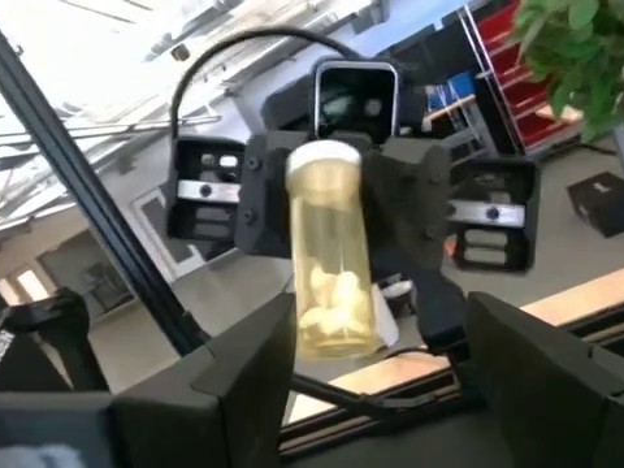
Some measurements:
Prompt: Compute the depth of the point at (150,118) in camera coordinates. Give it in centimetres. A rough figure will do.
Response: 468 centimetres.

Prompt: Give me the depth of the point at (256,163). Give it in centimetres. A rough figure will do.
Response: 20 centimetres.

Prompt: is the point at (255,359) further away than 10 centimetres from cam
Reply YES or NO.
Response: NO.

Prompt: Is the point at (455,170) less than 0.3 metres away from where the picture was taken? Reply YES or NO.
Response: YES.

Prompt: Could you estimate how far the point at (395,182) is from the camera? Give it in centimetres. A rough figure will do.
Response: 15 centimetres.

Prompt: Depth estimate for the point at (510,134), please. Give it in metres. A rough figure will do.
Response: 3.96 metres.

